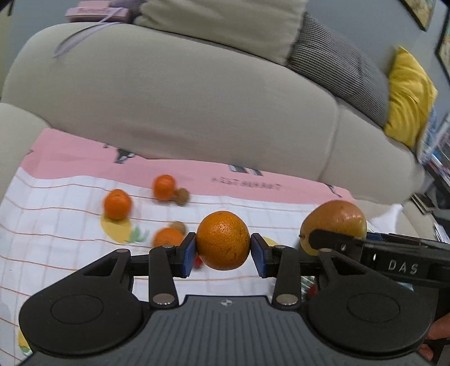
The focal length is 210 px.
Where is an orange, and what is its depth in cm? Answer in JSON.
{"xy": [222, 238], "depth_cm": 13.0}
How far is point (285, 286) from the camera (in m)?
0.068
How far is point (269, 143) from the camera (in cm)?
51.6
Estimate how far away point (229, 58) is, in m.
0.425
